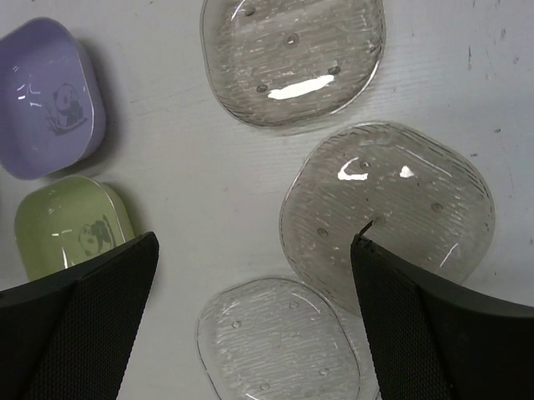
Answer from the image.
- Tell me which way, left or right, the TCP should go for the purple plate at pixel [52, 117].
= left
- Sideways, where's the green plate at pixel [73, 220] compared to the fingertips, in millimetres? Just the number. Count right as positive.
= -215
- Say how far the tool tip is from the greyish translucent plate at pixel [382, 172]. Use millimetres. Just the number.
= 151
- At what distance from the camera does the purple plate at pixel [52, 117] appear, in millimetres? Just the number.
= 356
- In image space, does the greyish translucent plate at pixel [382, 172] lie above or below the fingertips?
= above
